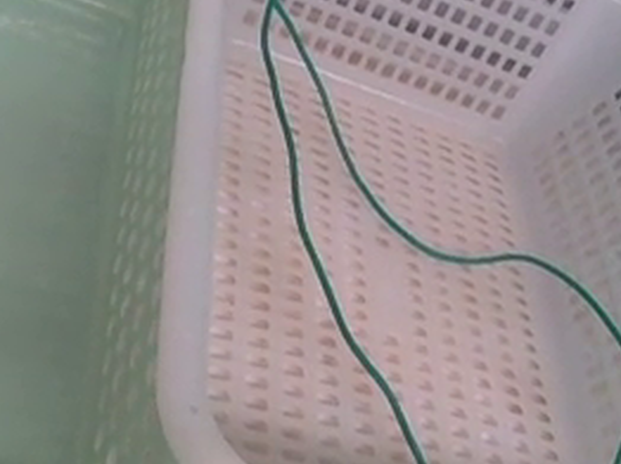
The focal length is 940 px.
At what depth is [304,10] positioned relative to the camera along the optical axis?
49.1 cm

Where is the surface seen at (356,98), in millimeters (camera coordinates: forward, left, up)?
(513, -25, 73)

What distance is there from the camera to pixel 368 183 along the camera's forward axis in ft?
1.554

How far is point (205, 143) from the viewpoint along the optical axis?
0.289 m

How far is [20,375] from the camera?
0.327 metres

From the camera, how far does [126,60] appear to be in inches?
17.79

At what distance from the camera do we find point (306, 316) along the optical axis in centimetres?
39.9

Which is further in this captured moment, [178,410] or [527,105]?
[527,105]

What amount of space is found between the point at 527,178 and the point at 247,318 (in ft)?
0.708

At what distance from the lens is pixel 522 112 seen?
54.0 centimetres

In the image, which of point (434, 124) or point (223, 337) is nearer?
point (223, 337)

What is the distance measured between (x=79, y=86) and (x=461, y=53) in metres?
0.210

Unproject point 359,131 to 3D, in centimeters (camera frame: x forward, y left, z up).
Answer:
(49.6, -2.5, 5.3)

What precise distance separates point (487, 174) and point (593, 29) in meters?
0.095

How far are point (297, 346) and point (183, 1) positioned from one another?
14.8cm

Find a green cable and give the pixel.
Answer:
[340,140]

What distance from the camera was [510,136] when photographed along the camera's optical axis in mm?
545
